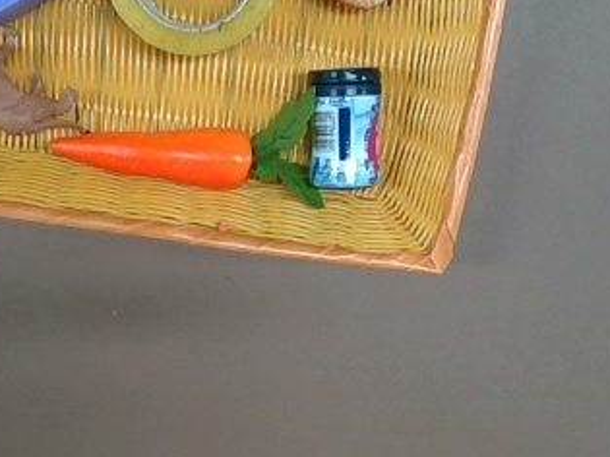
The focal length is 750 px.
1. What's the z-distance of the yellow tray at <161, 227> from the camera? Round it.
About 49 cm from the camera.
2. How much distance separates the camera from the surface at <62, 138>? Round it.
Around 52 cm.
3. What depth does the camera see the surface at <500, 363> at? Round it.
Somewhere near 60 cm.
